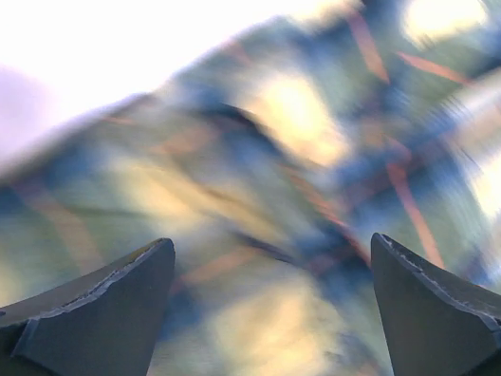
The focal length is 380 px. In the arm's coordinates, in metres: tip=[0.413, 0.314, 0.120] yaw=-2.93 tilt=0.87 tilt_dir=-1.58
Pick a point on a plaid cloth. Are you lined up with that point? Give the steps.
Plaid cloth: at (410, 110)
Spot straight below the gripper: (250, 229)
Gap right in the image ≈ 0.102 m
Gap up in the image ≈ 0.068 m
Image right, in the arm's axes = (cos(yaw), sin(yaw)) = (cos(-2.93), sin(-2.93)) = (-0.978, -0.210)
Image up, in the arm's axes = (-sin(yaw), cos(yaw)) = (0.210, -0.978)
Move = gap right × image right + gap up × image up = 0.102 × (-0.978, -0.210) + 0.068 × (0.210, -0.978) = (-0.085, -0.088) m
Goal = tip + move = (0.413, 0.314) + (-0.085, -0.088) = (0.328, 0.226) m
Length of the move = √((-0.085)² + (-0.088)²) = 0.122 m
Lined up (within 0.02 m)? 0.122 ≥ 0.02, so no
